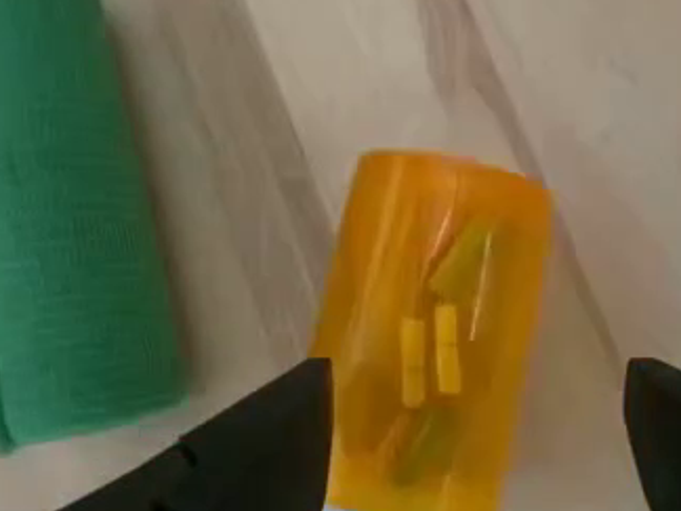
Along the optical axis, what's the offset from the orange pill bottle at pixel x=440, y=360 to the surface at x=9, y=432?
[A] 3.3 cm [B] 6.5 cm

A

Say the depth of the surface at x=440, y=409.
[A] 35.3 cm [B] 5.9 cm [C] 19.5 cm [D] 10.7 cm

D

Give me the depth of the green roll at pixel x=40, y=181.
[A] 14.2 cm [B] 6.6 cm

A

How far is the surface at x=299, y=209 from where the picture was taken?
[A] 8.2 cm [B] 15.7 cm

B

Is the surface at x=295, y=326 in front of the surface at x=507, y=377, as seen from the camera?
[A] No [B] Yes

A

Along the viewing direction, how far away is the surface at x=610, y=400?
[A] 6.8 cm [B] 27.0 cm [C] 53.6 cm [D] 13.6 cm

D

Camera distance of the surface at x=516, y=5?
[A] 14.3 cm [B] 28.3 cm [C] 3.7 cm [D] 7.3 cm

A

